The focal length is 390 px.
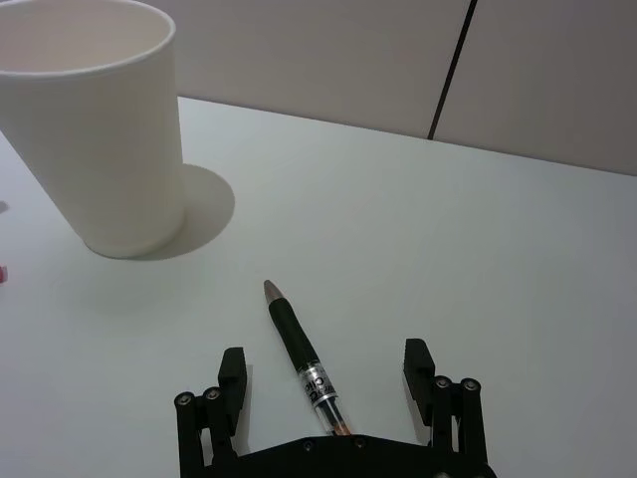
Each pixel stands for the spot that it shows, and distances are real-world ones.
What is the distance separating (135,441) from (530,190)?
0.297 meters

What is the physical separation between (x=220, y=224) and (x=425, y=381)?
165 millimetres

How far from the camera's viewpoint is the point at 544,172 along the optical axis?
30.8 cm

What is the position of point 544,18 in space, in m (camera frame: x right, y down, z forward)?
(0.155, -0.149, 0.262)

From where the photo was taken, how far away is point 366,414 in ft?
0.599

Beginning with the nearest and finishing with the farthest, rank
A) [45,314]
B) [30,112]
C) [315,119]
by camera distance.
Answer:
[30,112] → [45,314] → [315,119]

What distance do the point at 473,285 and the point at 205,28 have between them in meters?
0.281

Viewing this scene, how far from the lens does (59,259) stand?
23.5cm

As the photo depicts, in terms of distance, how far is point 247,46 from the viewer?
1.041 feet

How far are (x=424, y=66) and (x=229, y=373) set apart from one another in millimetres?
266

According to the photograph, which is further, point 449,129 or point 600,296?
point 449,129

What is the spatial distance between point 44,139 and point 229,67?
0.206 meters

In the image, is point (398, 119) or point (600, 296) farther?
point (398, 119)

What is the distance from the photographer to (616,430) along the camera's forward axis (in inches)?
7.15

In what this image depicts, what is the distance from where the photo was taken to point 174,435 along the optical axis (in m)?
0.174

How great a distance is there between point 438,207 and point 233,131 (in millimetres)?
178

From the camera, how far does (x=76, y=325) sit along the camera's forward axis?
207 millimetres

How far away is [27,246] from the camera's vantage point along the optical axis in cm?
24.0

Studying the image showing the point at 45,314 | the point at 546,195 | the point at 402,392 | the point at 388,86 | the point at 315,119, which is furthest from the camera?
the point at 315,119

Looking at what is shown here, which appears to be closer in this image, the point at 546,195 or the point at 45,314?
the point at 45,314

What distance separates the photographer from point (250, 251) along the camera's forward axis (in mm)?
244

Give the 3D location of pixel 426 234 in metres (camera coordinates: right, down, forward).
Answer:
(0.074, -0.003, 0.260)

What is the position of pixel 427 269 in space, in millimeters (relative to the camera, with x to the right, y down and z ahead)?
(69, 18, 240)
